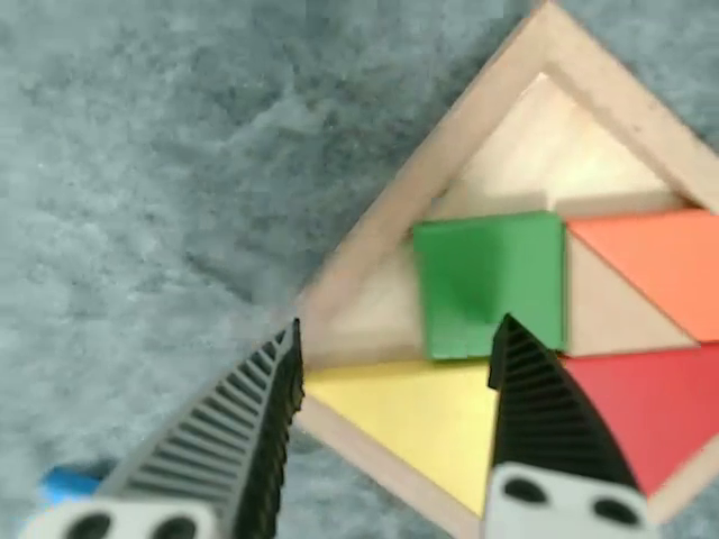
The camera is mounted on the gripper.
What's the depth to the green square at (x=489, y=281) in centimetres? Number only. 12.0
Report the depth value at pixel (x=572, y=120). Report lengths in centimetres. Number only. 11.3
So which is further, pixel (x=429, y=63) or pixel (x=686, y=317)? pixel (x=686, y=317)
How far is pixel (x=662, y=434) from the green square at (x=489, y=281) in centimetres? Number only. 6.5
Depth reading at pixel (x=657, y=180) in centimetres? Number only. 11.9
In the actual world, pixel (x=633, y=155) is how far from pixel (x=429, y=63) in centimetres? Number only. 5.4
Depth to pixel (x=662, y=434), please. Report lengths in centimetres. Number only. 13.4
